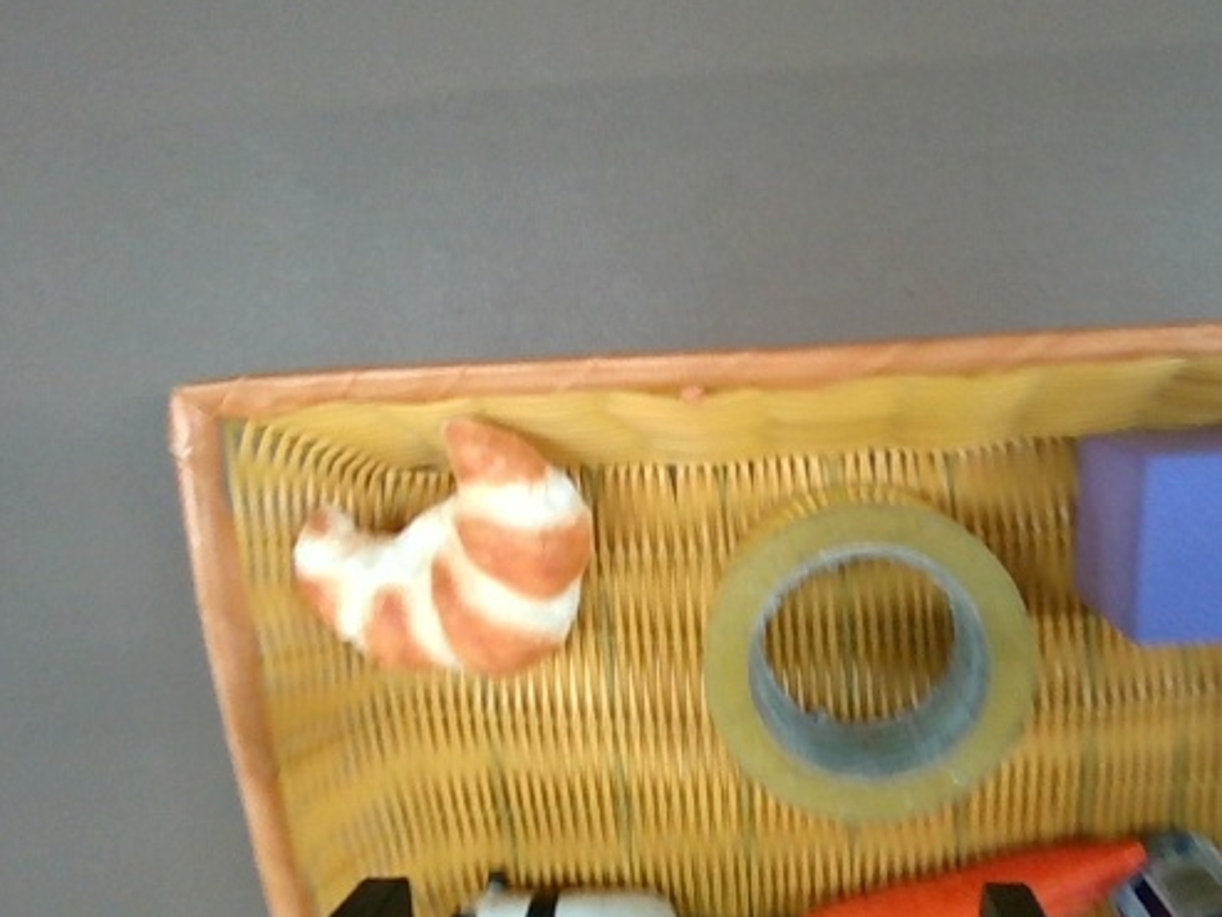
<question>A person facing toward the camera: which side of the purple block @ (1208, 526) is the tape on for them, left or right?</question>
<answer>Right.</answer>
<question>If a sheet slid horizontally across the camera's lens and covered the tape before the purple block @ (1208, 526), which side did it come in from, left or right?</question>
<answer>Left.</answer>
